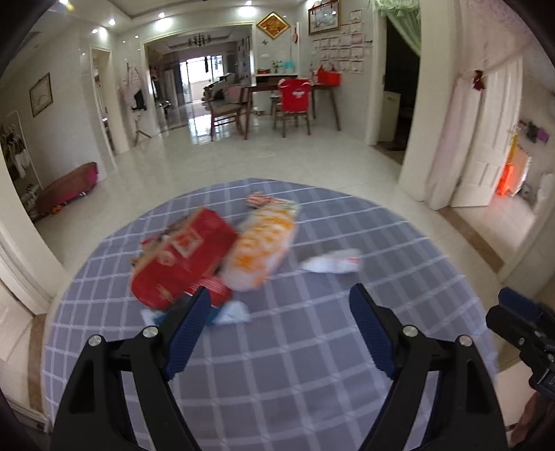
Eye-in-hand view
Quick one: the point at [279, 152] nearer the lens than the point at [319, 170]? Yes or no? -> no
Could you tell me how far apart the point at [185, 93] and the point at [393, 290] really are? Use m. -> about 5.32 m
Answer this for the image: the point at [235, 401] closer to the camera than the point at [393, 290]? Yes or no? -> yes
What depth would a depth sensor at the camera report for the point at [308, 213]? Use m. -> about 0.28 m
What depth would a depth sensor at the camera report for the point at [185, 93]? Use m. -> about 3.79 m
Q: distance between the point at [393, 103] and the point at [235, 401]? Use m. -> about 3.07 m
What is the depth value of the point at [393, 103]? Use m. -> about 2.11 m
Not the pixel distance, the real one: how far is the point at [279, 152] from the point at [308, 213]? Use m. -> about 2.06 m
